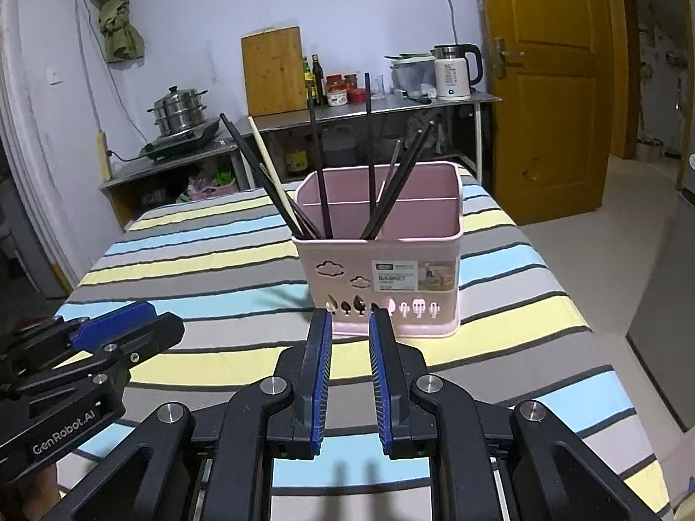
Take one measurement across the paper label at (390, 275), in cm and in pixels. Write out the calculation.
Actual size: about 3.8 cm
Endpoints: (372, 275), (417, 275)
Size in the image = 417 - 372 = 45 px
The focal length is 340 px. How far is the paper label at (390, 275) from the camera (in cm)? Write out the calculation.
Distance from the camera = focal length * actual size / size in the image = 340 * 3.8 / 45 = 28.7 cm
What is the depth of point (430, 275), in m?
0.271
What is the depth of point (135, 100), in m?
1.547
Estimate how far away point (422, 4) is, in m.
1.420
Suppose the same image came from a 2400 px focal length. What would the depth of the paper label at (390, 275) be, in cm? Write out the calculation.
Distance from the camera = focal length * actual size / size in the image = 2400 * 3.8 / 45 = 202.7 cm
